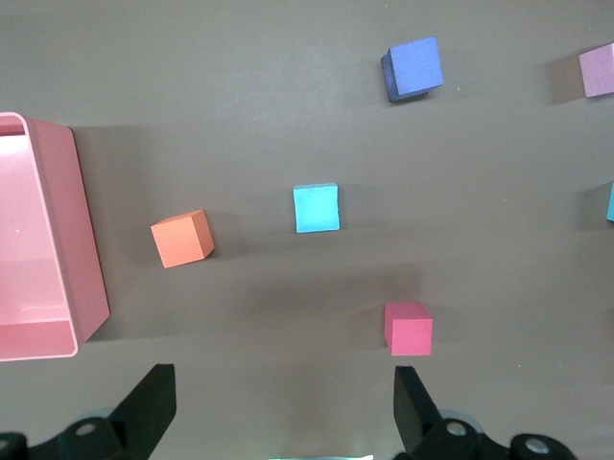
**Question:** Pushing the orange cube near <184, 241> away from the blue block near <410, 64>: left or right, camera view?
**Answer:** Left.

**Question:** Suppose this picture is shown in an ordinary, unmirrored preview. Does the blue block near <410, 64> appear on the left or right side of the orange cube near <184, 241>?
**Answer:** Right.

